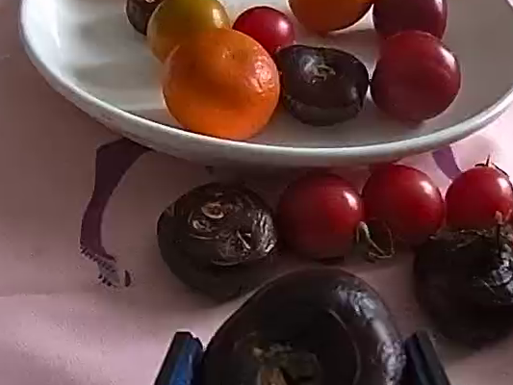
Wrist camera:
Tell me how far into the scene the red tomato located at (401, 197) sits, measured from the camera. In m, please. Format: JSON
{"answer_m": 0.205}
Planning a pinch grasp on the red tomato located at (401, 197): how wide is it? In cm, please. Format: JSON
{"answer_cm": 3.2}
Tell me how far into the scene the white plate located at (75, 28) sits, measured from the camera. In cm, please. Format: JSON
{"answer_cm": 27.2}
